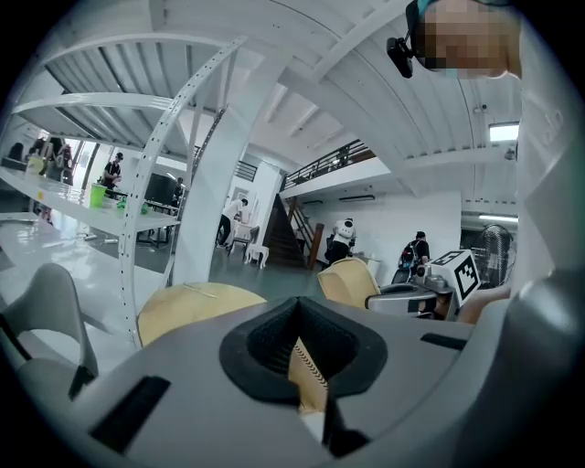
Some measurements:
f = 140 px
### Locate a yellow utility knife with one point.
No yellow utility knife visible.

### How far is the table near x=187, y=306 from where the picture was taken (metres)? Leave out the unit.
0.46

